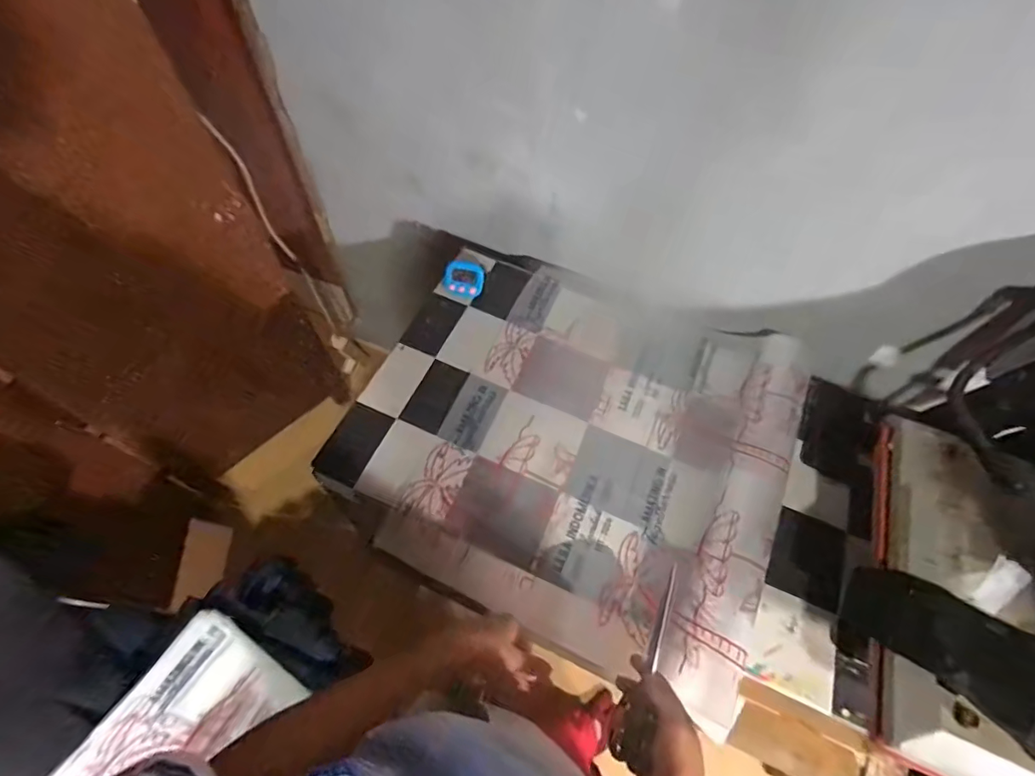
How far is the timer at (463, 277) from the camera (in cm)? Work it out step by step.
Edge pixels: (444, 272), (483, 284)
True span ≈ 7.4 cm
Span in pixels = √((483 − 444)² + (284 − 272)²) = 41 px
Focal length ≈ 490 px
Distance = focal length × true span / span in pixels = 490 × 7.4 / 41 = 88.4 cm
